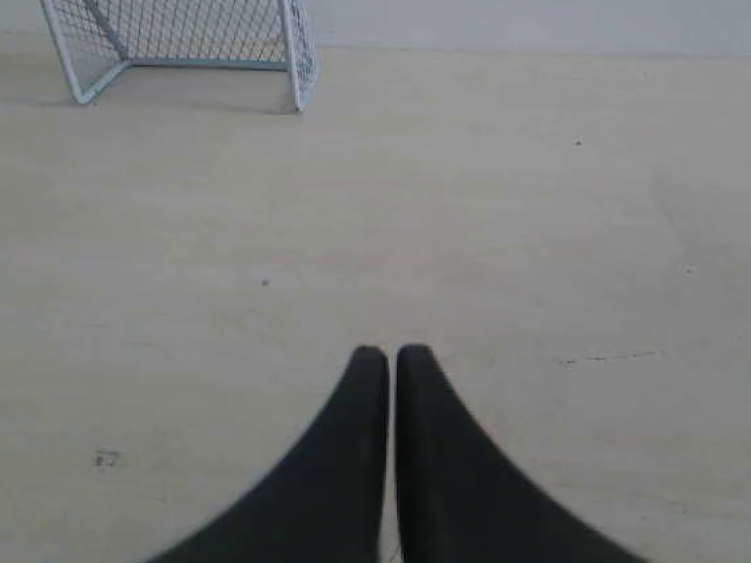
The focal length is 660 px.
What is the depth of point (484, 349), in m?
0.35
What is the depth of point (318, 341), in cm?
35.5
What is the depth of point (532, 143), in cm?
51.9
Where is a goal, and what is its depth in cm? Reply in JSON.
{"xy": [175, 28], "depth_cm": 66.9}
